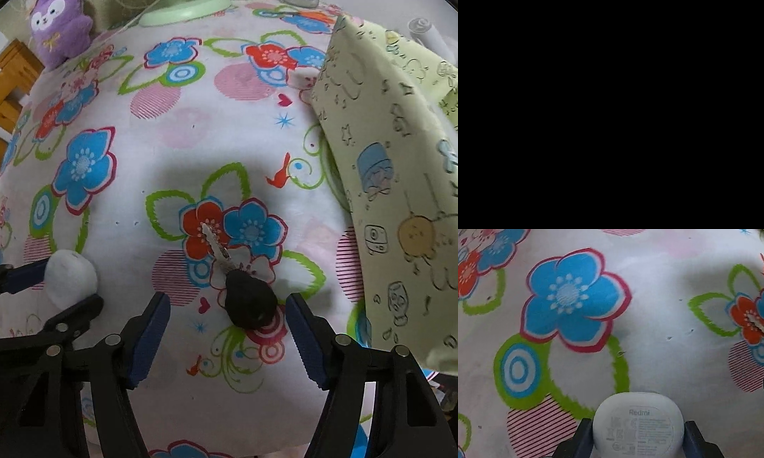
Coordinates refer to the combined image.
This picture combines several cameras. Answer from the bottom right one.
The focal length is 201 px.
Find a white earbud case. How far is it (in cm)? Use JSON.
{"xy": [638, 431], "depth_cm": 10.4}
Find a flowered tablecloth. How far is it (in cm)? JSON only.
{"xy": [667, 281], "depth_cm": 13.8}
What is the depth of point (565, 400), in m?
0.128
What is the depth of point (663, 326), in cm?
13.4
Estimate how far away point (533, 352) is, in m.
0.131
